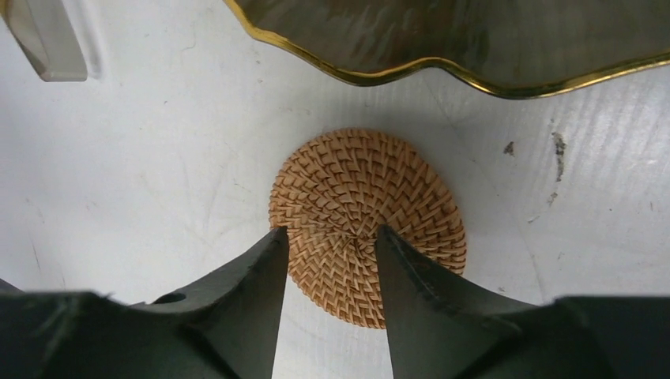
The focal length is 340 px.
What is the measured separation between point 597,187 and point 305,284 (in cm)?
13.6

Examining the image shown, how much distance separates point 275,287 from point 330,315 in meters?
0.09

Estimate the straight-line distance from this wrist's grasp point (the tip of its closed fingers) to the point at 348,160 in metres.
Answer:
0.03

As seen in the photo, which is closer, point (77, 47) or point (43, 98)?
point (77, 47)

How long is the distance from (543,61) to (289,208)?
4.81 inches

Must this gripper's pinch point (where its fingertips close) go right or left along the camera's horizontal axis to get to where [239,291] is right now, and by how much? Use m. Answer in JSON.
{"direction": "left", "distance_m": 0.021}

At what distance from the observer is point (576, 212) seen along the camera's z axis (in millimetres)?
127

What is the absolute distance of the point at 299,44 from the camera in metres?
0.11

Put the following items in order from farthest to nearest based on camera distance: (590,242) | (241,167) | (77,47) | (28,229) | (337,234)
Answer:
(28,229), (77,47), (241,167), (337,234), (590,242)

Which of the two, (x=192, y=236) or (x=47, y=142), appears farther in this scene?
(x=47, y=142)

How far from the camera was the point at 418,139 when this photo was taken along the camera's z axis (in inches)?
5.68

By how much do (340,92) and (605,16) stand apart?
0.10m

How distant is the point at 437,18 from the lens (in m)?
0.10

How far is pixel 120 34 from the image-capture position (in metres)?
0.20

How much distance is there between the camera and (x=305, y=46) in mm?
112

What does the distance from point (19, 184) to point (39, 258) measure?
7.8cm

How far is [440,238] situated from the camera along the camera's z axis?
14.5 cm

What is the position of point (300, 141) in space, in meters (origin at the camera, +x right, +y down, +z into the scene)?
(-0.017, -0.025, 0.169)

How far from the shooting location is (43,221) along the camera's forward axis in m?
0.31

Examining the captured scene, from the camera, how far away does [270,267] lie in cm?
10.9

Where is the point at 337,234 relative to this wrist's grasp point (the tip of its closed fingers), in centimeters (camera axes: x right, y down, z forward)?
(0.2, 0.2, 1.5)

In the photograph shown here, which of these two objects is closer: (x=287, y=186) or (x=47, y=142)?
(x=287, y=186)

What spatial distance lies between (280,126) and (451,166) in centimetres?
8.5

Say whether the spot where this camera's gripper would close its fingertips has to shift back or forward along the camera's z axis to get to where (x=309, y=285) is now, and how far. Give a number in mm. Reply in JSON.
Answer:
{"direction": "forward", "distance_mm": 31}

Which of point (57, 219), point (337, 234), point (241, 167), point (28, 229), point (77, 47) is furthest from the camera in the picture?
point (28, 229)

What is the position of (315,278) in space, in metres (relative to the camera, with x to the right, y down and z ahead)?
(-0.010, 0.045, 0.177)

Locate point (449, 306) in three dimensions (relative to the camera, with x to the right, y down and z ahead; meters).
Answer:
(0.021, 0.021, 0.064)
